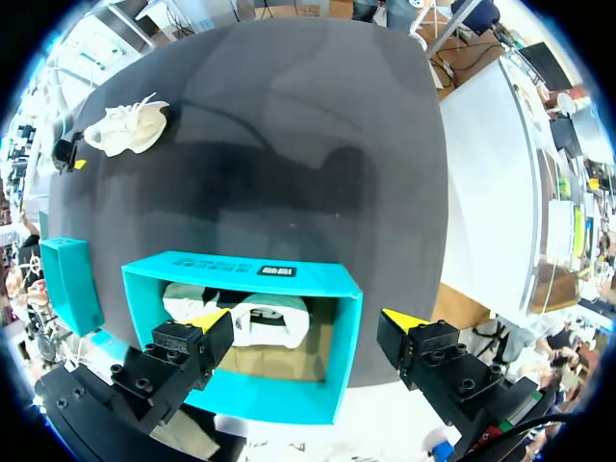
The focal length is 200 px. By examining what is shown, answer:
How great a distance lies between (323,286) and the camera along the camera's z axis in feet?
0.817

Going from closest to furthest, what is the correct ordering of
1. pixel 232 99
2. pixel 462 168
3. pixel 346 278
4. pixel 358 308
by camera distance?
1. pixel 358 308
2. pixel 346 278
3. pixel 232 99
4. pixel 462 168

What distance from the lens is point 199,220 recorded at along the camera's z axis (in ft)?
1.183

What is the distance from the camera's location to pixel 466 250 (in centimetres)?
78.3

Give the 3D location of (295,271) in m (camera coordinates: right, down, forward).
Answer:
(-0.016, 0.054, 0.301)

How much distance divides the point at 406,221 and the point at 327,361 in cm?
33.9

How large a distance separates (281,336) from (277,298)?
0.068 m

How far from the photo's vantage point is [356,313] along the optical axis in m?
0.235

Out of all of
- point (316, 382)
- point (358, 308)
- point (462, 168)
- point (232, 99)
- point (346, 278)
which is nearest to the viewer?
point (358, 308)

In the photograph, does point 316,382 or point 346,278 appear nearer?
point 346,278

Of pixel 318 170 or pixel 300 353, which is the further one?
pixel 300 353

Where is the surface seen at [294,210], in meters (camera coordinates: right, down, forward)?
(-0.022, -0.045, 0.359)

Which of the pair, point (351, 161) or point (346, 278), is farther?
point (351, 161)

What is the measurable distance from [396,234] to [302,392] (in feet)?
1.293

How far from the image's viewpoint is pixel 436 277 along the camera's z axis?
14.75 inches

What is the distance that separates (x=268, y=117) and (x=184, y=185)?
215 mm

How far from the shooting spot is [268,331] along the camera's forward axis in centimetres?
30.7

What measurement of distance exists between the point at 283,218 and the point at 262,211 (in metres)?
0.040

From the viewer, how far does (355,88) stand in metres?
0.332

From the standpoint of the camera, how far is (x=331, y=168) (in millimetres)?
352

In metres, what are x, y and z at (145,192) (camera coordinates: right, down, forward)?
(-0.370, -0.100, 0.353)

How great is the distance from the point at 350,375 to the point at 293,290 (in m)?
0.344

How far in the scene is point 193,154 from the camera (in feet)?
1.137
